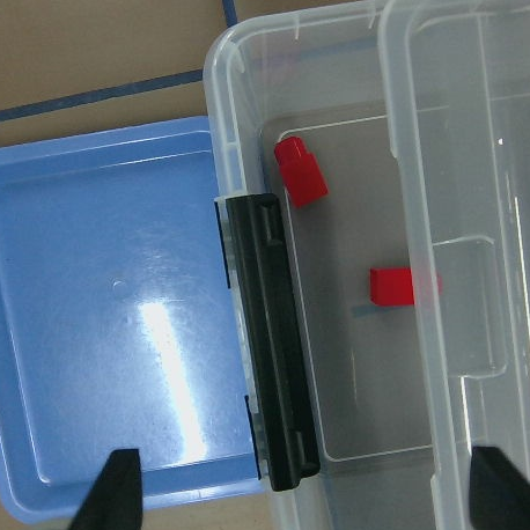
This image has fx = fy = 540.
The red block length? It's about 59 millimeters long.
Estimate how far from the lens the red block is. Roughly 450 millimeters from the viewpoint.
For a 20 millimeters opening, is the red block narrow enough? No
